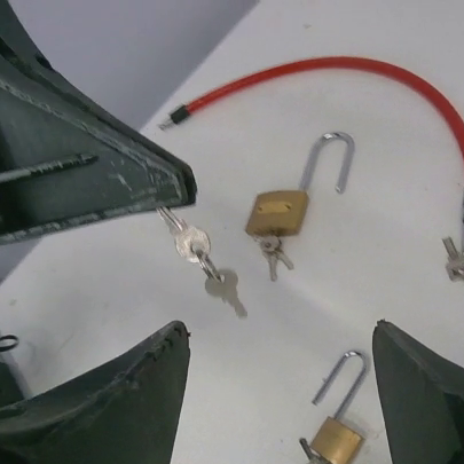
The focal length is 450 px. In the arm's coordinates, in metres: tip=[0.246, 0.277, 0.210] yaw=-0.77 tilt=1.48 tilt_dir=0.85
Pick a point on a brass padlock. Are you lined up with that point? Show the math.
Brass padlock: pixel (336, 443)
Going straight down, the gripper lands at: (411, 449)
Error right in the picture ≈ -0.047 m
Error up in the picture ≈ 0.006 m
Picture right, in the arm's axes = (cos(yaw), sin(yaw)) = (cos(-0.77), sin(-0.77)) = (0.718, -0.696)
Picture up, in the arm's axes = (-sin(yaw), cos(yaw)) = (0.696, 0.718)
Move = error right * picture right + error up * picture up = -0.047 * (0.718, -0.696) + 0.006 * (0.696, 0.718) = (-0.030, 0.037) m
Goal = tip + move = (0.246, 0.277) + (-0.030, 0.037) = (0.216, 0.314) m
Distance to move = sqrt((-0.030)^2 + 0.037^2) = 0.048 m
Lined up (within 0.02 m)? 0.048 >= 0.02, so no
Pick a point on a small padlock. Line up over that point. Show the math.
Small padlock: pixel (277, 214)
Going straight down, the gripper lands at: (411, 449)
Error right in the picture ≈ -0.090 m
Error up in the picture ≈ 0.221 m
Picture right, in the arm's axes = (cos(yaw), sin(yaw)) = (cos(-0.77), sin(-0.77)) = (0.718, -0.696)
Picture up, in the arm's axes = (-sin(yaw), cos(yaw)) = (0.696, 0.718)
Move = error right * picture right + error up * picture up = -0.090 * (0.718, -0.696) + 0.221 * (0.696, 0.718) = (0.089, 0.221) m
Goal = tip + move = (0.246, 0.277) + (0.089, 0.221) = (0.335, 0.498) m
Distance to move = sqrt(0.089^2 + 0.221^2) = 0.238 m
Lined up already (within 0.02 m)? 0.238 >= 0.02, so no
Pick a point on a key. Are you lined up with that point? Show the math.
Key: pixel (221, 289)
Going straight down, the gripper lands at: (411, 449)
Error right in the picture ≈ -0.158 m
Error up in the picture ≈ 0.163 m
Picture right, in the arm's axes = (cos(yaw), sin(yaw)) = (cos(-0.77), sin(-0.77)) = (0.718, -0.696)
Picture up, in the arm's axes = (-sin(yaw), cos(yaw)) = (0.696, 0.718)
Move = error right * picture right + error up * picture up = -0.158 * (0.718, -0.696) + 0.163 * (0.696, 0.718) = (0.000, 0.227) m
Goal = tip + move = (0.246, 0.277) + (0.000, 0.227) = (0.246, 0.504) m
Distance to move = sqrt(0.000^2 + 0.227^2) = 0.227 m
Lined up (within 0.02 m)? 0.227 >= 0.02, so no
